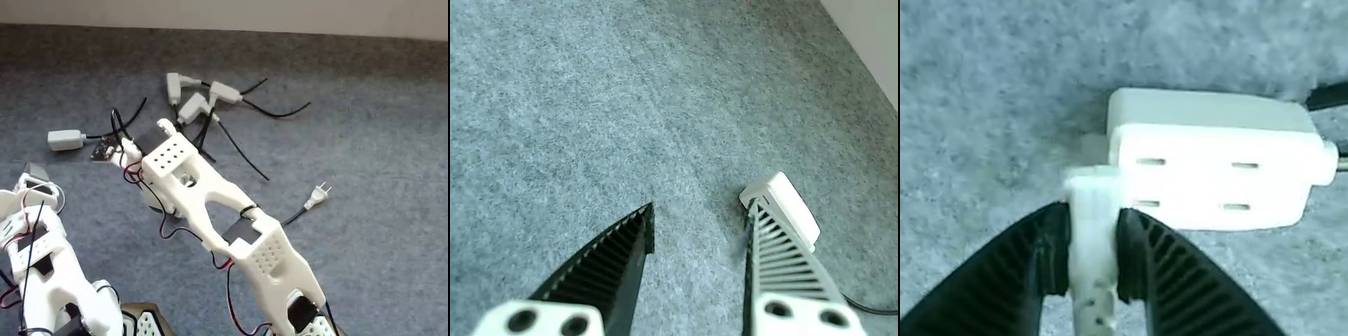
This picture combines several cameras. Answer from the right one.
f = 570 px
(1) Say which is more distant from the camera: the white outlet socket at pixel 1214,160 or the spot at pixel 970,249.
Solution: The spot at pixel 970,249 is the more distant one.
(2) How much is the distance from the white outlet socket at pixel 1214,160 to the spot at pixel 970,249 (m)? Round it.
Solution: My estimate is 0.09 m.
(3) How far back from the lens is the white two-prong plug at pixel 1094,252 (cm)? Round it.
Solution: Close to 12 cm.
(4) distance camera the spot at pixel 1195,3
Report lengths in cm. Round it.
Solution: Close to 13 cm.
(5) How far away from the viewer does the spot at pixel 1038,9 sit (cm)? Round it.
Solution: 14 cm or so.
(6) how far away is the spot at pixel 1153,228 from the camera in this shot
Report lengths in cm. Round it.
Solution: 12 cm from the camera.
